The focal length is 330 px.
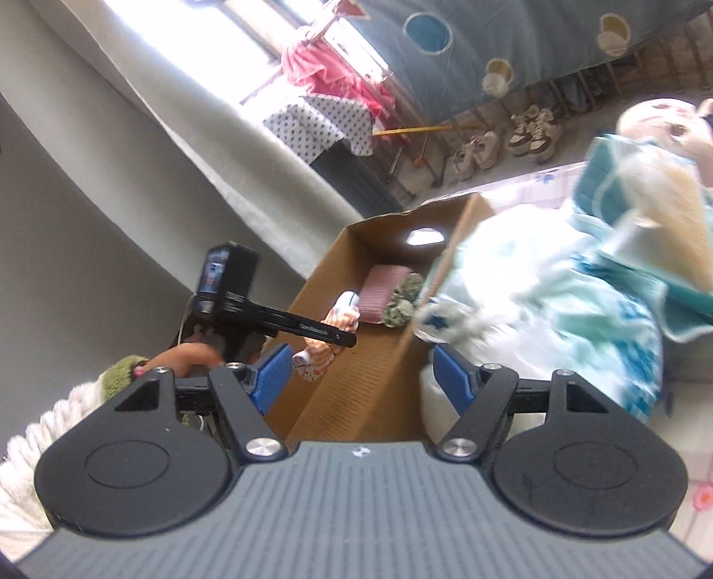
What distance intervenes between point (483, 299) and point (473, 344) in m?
0.034

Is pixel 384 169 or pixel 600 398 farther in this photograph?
pixel 384 169

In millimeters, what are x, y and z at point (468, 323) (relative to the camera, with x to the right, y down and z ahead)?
(74, 32, 221)

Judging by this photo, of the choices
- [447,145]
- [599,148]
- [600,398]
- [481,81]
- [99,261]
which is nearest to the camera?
[600,398]

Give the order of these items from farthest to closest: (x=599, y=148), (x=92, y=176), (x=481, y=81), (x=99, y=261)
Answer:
(x=481, y=81) > (x=99, y=261) > (x=92, y=176) > (x=599, y=148)

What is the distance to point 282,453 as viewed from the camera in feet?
0.187

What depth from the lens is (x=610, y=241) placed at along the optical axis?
20.1 cm

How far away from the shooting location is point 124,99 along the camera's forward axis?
31.26 inches

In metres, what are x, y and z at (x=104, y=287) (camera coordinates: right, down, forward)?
(-0.971, 0.042, 0.993)

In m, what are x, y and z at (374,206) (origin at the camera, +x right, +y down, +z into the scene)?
(0.057, -0.299, 1.392)

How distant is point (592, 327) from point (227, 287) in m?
0.328

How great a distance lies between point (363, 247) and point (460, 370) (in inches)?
21.47

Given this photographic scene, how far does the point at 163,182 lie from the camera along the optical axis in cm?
89.7

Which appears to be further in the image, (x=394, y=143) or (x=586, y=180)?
(x=394, y=143)

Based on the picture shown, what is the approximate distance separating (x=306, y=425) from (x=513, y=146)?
1.352 m

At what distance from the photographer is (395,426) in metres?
0.283

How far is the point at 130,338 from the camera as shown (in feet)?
3.487

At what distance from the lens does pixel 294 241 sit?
1028mm

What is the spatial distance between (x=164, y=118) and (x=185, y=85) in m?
0.131

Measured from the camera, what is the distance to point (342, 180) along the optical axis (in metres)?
1.322

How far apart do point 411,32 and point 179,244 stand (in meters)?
1.338

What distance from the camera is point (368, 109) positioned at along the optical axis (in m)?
1.397

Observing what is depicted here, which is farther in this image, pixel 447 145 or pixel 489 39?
pixel 447 145
